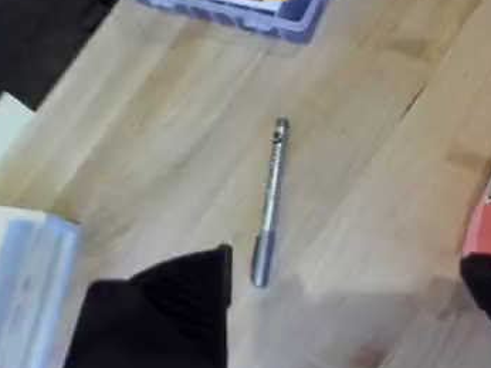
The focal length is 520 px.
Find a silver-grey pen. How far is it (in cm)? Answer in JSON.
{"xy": [261, 259], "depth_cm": 41.1}
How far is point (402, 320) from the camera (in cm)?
37.6
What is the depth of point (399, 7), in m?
0.44
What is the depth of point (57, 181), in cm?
50.4
